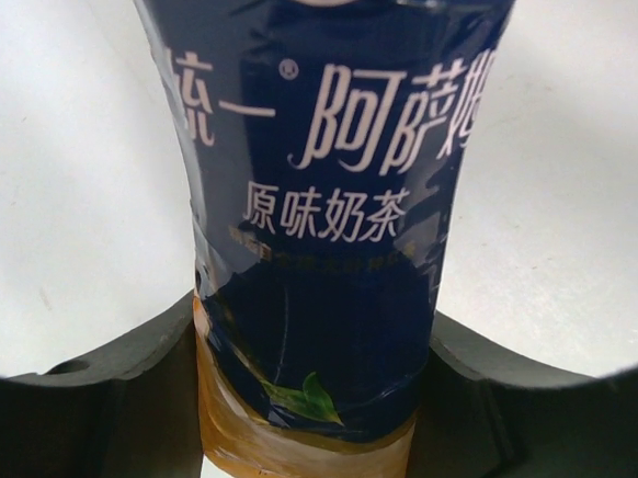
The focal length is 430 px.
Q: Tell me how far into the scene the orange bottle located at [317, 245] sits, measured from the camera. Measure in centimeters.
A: around 6.7 cm
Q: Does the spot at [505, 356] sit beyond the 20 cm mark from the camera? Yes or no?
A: no
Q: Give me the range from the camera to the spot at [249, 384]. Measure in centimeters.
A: around 8.6 cm
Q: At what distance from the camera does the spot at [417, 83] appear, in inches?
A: around 2.2 in
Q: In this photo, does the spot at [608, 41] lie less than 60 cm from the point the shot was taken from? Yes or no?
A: yes
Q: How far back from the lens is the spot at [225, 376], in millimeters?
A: around 89 mm
